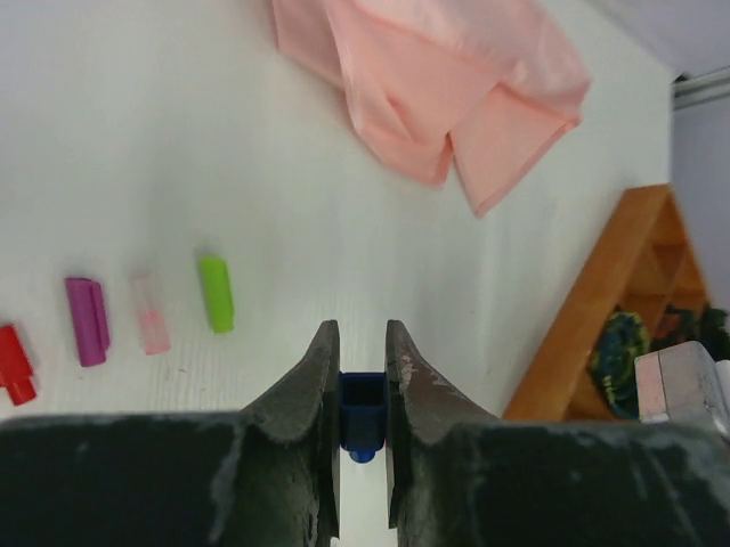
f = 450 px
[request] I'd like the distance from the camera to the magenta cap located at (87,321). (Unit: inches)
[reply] 8.0 inches from the camera.
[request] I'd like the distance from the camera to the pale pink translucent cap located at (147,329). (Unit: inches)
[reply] 8.8 inches from the camera.
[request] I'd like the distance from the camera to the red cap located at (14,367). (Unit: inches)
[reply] 7.4 inches from the camera.
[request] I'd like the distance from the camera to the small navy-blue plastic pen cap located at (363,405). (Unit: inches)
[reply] 4.6 inches from the camera.
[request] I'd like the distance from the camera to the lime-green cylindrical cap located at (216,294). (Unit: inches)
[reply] 9.4 inches from the camera.
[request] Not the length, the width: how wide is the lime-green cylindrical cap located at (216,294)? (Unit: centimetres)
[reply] Roughly 1.5 centimetres.
